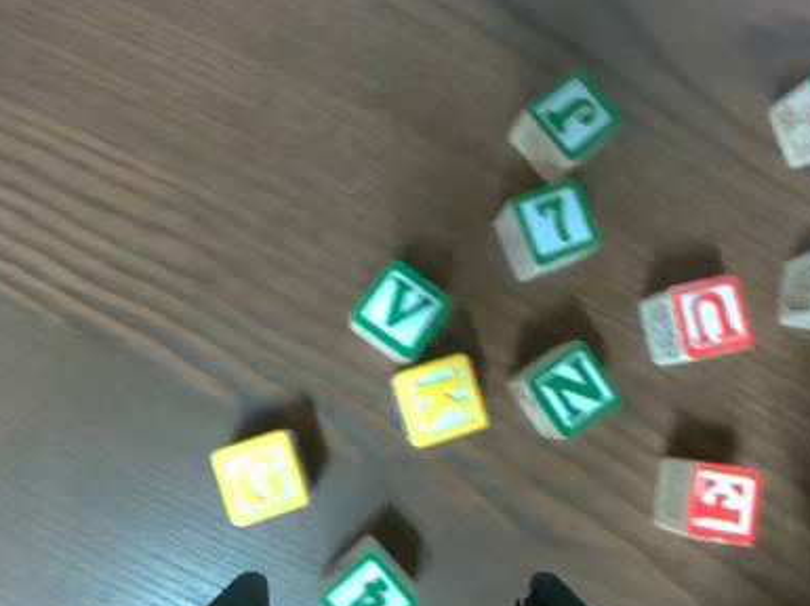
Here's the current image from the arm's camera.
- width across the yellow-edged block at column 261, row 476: 31 millimetres
